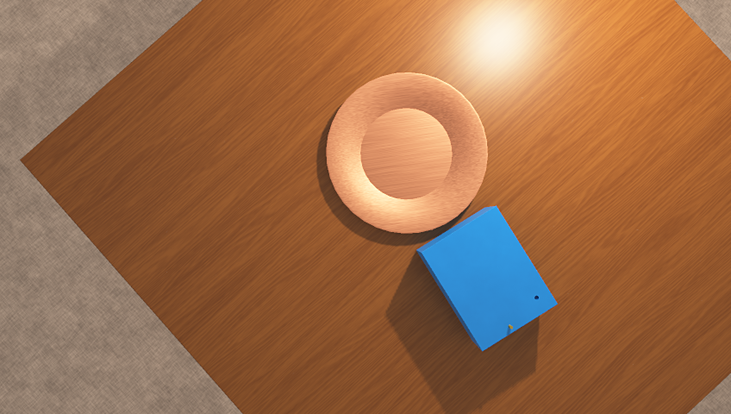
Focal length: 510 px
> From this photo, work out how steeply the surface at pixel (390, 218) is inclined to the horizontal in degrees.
About 14 deg.
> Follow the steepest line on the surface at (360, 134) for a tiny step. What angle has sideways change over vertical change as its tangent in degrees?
About 74 deg.
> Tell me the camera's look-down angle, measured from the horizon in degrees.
About 88 deg.
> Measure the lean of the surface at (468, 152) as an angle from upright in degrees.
About 76 deg.
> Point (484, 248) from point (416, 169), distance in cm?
About 17 centimetres.
